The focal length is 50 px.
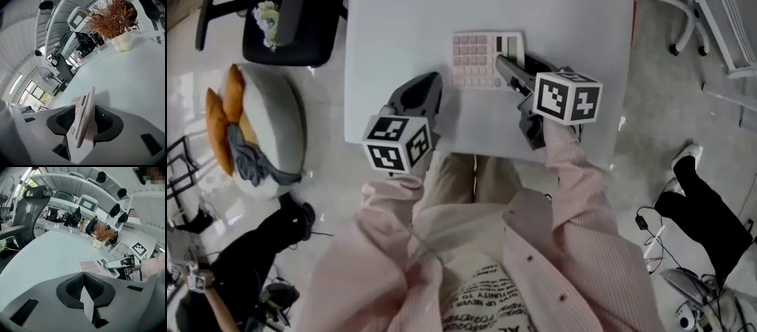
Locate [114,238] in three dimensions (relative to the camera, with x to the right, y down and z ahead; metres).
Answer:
(0.605, -0.208, 0.801)

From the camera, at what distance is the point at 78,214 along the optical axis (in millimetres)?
513

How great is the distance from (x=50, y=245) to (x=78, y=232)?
78.3 centimetres

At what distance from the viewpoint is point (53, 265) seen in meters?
0.151

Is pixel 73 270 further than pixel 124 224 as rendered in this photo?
No

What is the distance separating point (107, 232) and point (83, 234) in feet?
1.924

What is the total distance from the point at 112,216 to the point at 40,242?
945 mm

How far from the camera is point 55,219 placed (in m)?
1.139

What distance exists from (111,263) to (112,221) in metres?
1.451

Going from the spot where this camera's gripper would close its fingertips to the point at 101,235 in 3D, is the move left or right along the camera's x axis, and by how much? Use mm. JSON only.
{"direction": "right", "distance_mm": 161}

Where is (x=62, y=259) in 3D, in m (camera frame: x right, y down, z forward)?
(-0.083, 0.043, 0.190)

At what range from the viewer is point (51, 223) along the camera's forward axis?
753mm

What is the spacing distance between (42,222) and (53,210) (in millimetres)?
761

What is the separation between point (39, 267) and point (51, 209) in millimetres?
1605

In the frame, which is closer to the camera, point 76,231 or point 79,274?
point 79,274

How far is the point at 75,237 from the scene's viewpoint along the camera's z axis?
525 mm

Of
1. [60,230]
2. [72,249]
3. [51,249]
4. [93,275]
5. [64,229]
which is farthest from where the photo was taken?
[64,229]

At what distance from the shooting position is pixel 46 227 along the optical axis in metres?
0.548

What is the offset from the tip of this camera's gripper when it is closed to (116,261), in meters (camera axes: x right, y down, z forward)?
(0.118, -0.008, 0.045)

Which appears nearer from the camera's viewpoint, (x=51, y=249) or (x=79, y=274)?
(x=79, y=274)

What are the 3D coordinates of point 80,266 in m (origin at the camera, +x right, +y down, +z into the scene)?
(-0.009, 0.070, 0.200)

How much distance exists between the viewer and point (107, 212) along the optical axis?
1.052 meters

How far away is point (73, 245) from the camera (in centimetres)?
34.4

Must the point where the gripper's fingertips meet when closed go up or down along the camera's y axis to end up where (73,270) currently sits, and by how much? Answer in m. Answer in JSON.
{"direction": "down", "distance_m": 0.025}

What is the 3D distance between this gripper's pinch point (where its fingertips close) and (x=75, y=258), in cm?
12.8

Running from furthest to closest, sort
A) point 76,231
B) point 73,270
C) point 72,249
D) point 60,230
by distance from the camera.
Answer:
point 76,231 > point 60,230 > point 72,249 > point 73,270

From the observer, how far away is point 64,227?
914mm
